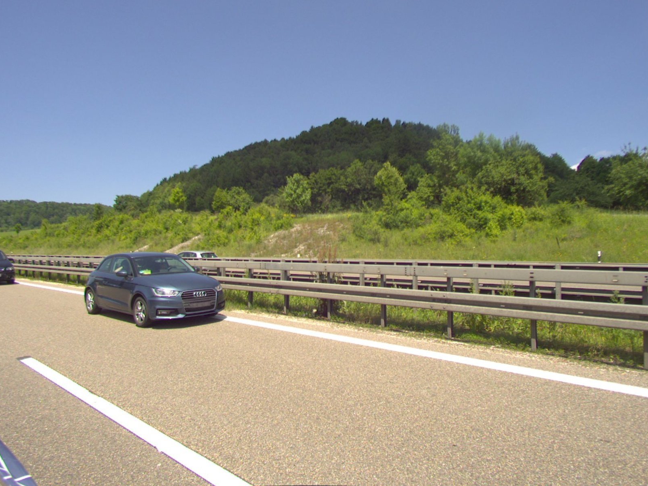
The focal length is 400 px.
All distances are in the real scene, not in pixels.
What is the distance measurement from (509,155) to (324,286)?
45978 millimetres

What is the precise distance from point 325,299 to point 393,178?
35.8m

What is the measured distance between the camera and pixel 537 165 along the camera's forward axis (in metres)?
47.5

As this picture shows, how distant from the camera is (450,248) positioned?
31411mm

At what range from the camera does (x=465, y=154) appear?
5146 cm

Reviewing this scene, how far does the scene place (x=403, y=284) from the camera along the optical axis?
29.4ft

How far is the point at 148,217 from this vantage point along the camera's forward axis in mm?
76858

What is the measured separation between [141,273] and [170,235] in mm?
61753

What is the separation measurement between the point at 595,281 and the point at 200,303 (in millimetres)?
6917

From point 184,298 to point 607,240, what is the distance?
27.1 metres

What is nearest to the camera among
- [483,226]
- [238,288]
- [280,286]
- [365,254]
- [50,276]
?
[280,286]

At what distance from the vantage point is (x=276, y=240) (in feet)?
157

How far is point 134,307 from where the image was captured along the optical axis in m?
7.82

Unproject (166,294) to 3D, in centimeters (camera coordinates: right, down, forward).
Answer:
(-312, 100, 792)

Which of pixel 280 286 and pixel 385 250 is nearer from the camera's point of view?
pixel 280 286

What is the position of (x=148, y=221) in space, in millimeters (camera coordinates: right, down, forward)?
(-33832, -4072, 76635)

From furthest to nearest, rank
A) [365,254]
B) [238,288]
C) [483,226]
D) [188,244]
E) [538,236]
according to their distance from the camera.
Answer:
[188,244]
[365,254]
[483,226]
[538,236]
[238,288]

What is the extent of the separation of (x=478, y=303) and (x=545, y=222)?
1123 inches

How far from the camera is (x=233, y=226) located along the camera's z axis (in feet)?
176

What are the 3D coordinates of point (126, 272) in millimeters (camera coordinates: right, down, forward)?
(-4191, 602, 8436)

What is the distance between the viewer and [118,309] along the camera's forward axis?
324 inches

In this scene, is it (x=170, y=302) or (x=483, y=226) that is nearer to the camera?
(x=170, y=302)

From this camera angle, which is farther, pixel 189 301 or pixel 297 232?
pixel 297 232
